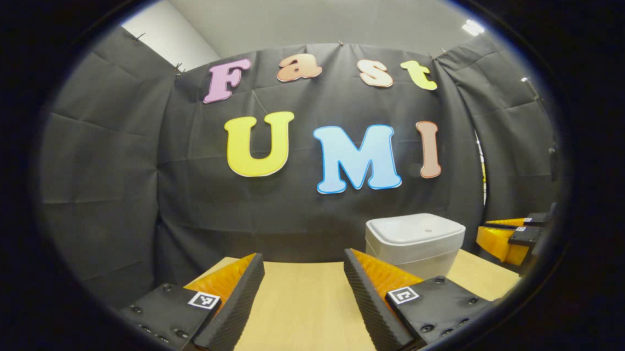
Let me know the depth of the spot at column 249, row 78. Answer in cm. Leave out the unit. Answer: 51.2
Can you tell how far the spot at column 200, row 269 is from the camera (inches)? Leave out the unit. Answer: 18.7
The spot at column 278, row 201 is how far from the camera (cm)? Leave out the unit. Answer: 48.9
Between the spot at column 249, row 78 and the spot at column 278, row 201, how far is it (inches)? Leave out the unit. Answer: 19.7
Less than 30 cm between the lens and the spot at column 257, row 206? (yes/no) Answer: No.
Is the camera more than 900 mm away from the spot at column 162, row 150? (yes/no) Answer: No.
